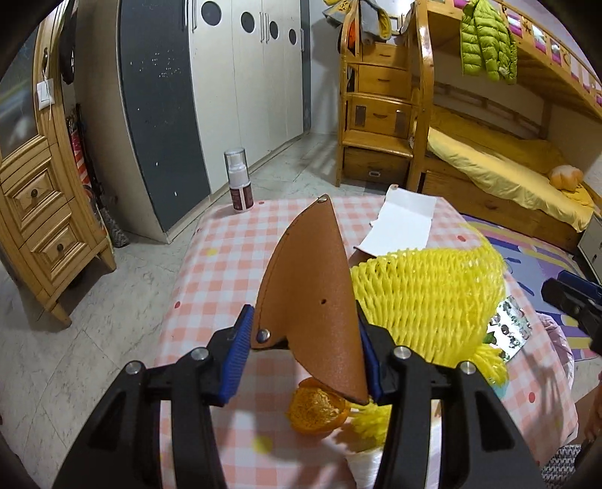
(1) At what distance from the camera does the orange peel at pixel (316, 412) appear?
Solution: 11.5 cm.
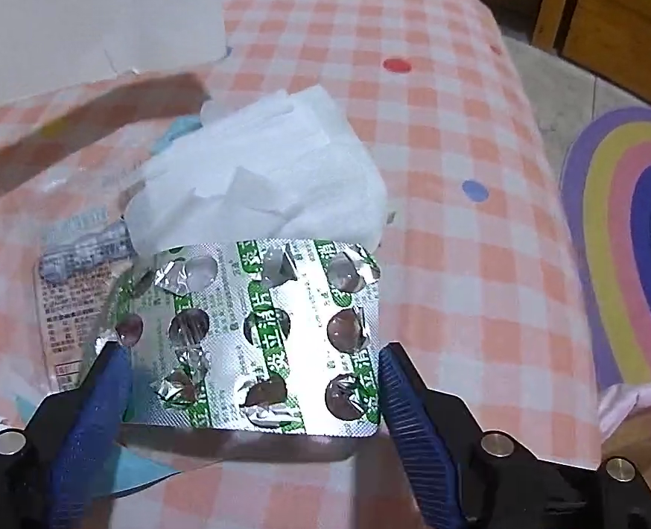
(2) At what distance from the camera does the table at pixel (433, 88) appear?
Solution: 21.5 cm.
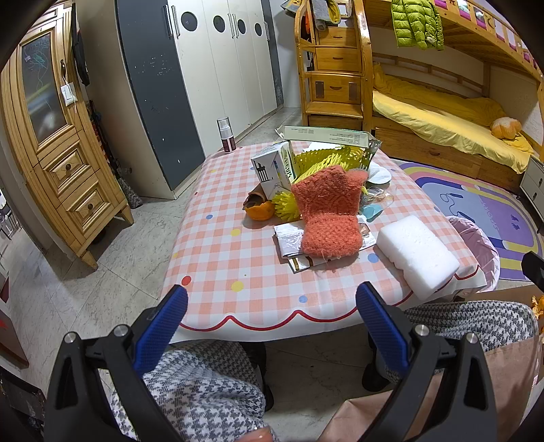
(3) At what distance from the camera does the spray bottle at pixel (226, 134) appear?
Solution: 48.4 cm.
